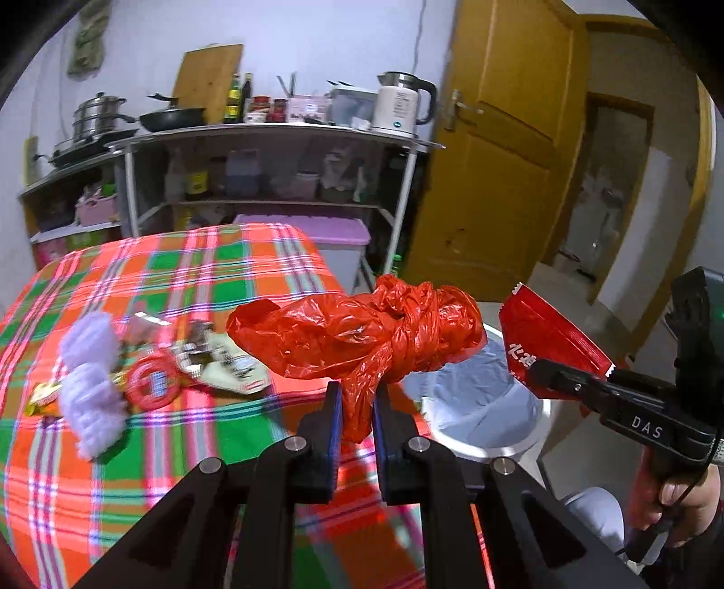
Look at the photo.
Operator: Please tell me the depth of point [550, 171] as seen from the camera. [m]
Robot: 1.010
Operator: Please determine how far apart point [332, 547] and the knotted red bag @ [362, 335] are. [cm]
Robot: 13.4
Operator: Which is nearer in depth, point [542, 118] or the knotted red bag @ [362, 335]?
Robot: knotted red bag @ [362, 335]
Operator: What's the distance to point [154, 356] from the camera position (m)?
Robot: 0.168
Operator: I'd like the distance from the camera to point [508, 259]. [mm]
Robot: 1316
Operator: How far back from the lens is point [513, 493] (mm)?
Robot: 53
